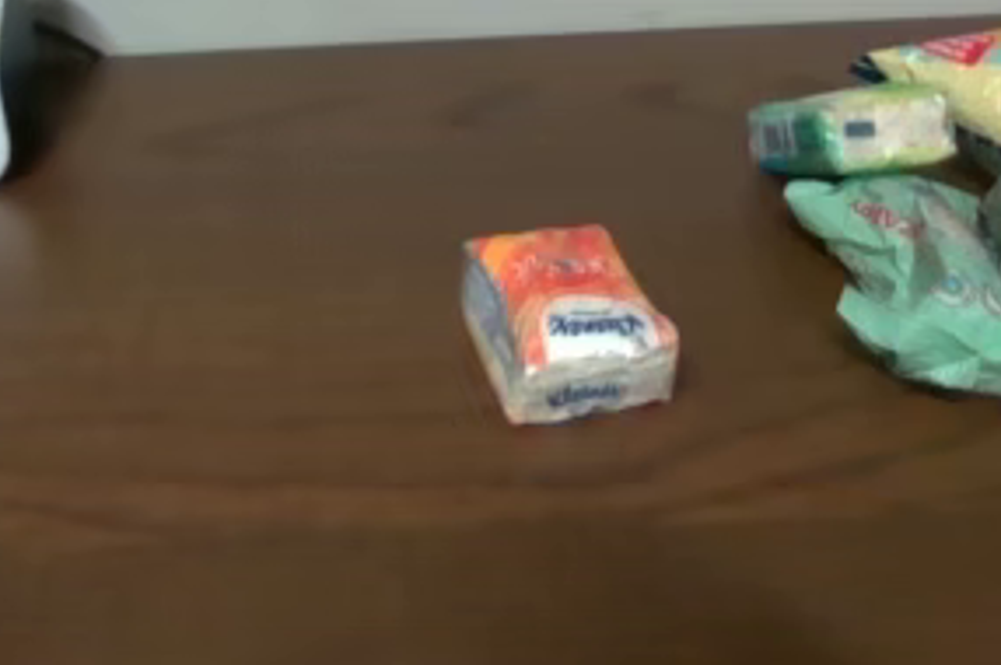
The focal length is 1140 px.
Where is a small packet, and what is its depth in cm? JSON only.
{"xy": [852, 131], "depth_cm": 43.6}
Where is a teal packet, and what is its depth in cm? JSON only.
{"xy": [929, 309], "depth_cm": 36.1}
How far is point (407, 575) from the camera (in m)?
0.309
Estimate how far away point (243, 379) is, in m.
0.384
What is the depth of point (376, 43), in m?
0.623
